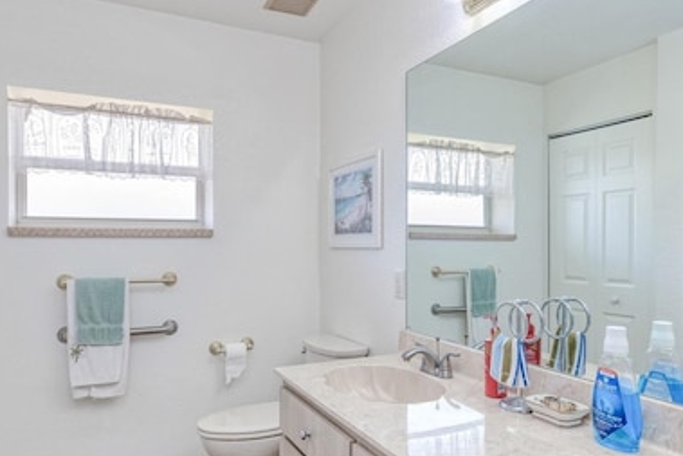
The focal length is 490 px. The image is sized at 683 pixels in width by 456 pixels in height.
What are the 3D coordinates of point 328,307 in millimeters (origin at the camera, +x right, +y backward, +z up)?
(-68, -2625, -431)

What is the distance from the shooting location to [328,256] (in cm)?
263

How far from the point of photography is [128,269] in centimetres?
233

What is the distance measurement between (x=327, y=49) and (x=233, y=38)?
1.61 feet

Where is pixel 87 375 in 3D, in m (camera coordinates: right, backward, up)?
(-1.13, -2.15, -0.66)

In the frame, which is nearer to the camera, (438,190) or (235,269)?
(438,190)

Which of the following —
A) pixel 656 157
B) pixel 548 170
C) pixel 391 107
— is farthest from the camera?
pixel 391 107

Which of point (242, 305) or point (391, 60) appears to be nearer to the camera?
point (391, 60)

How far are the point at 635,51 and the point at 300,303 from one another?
193 cm

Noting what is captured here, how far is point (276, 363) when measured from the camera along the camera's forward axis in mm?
2616

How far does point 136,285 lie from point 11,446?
2.81 ft

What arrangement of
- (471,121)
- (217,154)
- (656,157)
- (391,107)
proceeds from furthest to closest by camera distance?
(217,154) > (391,107) > (471,121) > (656,157)

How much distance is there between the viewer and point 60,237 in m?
2.22

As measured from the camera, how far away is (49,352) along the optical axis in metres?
2.19

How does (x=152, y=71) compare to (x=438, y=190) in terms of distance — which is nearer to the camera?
(x=438, y=190)

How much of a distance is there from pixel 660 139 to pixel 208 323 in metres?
2.04

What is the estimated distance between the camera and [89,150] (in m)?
2.32

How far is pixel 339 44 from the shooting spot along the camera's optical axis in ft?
8.47

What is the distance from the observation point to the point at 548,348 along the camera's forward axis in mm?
1387

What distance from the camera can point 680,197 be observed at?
3.64 ft

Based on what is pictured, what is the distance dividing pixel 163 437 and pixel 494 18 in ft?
7.51

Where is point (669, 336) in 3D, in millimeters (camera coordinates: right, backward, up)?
(728, -1086, -243)

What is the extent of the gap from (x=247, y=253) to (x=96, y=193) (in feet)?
2.51
